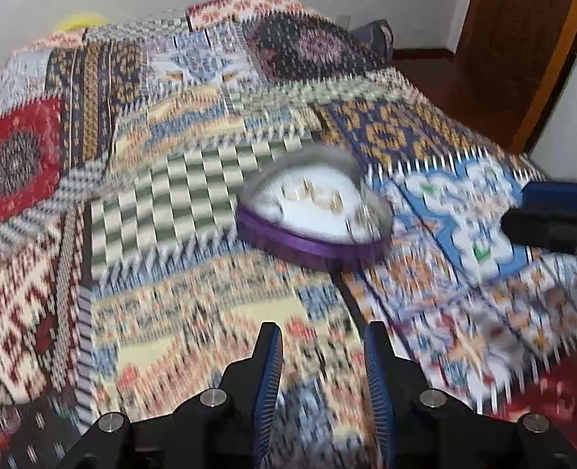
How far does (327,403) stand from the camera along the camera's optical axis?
0.158 m

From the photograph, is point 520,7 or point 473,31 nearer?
point 520,7

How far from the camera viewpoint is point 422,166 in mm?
297

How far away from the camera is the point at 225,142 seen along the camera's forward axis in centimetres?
29.6

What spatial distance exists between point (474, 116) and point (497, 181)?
5.019ft

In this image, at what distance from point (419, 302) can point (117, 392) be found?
0.619 feet

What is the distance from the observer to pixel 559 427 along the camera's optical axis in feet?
0.382

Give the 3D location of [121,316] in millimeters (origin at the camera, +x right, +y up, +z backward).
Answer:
(-109, -52, -201)

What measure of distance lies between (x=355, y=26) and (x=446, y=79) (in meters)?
0.632

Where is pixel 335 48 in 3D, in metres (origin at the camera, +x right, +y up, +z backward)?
(0.084, 0.366, -0.604)

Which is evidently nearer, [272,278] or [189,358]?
[189,358]

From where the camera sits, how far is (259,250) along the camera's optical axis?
0.741 ft

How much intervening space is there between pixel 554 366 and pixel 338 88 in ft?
1.264

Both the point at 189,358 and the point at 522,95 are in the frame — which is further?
the point at 522,95

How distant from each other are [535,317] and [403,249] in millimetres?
105

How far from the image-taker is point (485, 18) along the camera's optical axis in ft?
4.852

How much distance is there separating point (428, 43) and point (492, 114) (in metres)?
0.686

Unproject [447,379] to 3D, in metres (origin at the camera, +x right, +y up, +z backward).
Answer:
(0.084, -0.078, -0.160)

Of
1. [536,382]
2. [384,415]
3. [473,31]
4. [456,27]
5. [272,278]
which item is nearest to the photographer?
[384,415]

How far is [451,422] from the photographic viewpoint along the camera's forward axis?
63mm

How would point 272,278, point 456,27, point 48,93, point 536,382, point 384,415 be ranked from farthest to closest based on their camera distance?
point 456,27, point 48,93, point 272,278, point 536,382, point 384,415

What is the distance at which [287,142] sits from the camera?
11.95 inches

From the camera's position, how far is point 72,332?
189 millimetres
